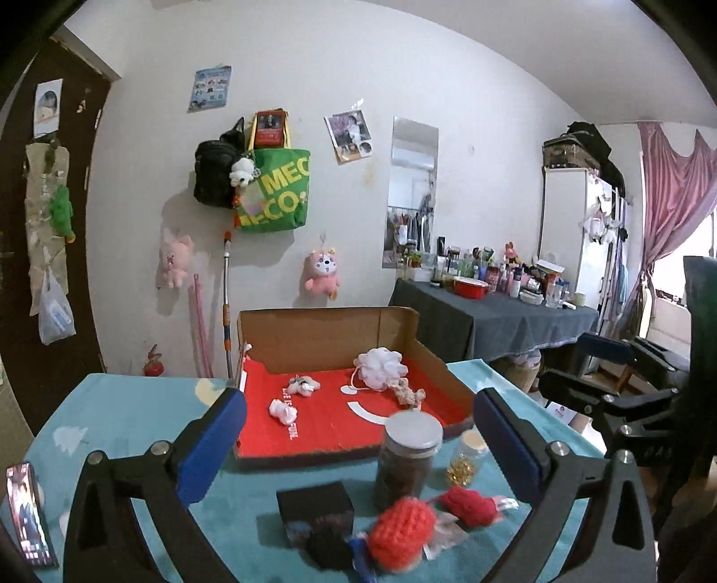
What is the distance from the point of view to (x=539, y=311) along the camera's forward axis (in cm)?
110.4

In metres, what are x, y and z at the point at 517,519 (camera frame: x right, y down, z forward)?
(0.198, 0.260, 0.227)

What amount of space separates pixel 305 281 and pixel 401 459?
1251 millimetres

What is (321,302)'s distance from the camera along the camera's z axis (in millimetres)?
1464

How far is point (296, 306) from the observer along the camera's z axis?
1.43m

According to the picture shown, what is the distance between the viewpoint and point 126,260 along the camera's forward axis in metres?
1.06

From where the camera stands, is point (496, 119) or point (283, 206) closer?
point (283, 206)

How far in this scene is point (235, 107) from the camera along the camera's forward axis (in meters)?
1.00

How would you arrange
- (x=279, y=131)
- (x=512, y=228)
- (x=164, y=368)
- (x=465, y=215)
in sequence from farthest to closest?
1. (x=512, y=228)
2. (x=465, y=215)
3. (x=164, y=368)
4. (x=279, y=131)

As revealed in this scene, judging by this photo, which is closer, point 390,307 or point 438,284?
point 390,307

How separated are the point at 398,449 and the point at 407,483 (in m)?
0.05

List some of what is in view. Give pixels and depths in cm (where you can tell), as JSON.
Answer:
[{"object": "white bath pouf", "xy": [381, 367], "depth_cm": 51.9}, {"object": "small white plush", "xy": [304, 385], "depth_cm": 47.9}, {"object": "black box", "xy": [316, 509], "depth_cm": 20.2}, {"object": "red-lined cardboard box", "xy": [433, 367], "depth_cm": 50.5}, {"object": "phone", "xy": [27, 511]}, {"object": "white wad", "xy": [281, 409], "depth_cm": 40.3}]

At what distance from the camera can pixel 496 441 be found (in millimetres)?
82

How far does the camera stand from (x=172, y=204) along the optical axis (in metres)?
1.07

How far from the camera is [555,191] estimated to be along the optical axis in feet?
5.05

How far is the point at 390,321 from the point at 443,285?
0.89m

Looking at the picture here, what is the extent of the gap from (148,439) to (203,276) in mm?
1111

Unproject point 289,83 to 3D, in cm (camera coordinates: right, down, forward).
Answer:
(-36.2, -118.8, 103.5)
